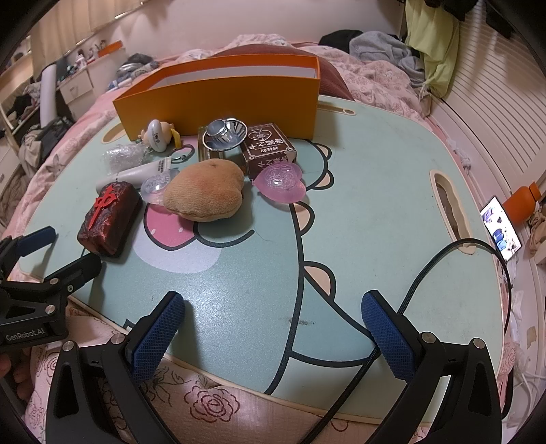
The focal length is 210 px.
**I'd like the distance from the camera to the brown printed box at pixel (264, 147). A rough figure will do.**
About 15 centimetres

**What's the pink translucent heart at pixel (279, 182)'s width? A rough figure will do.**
About 3 centimetres

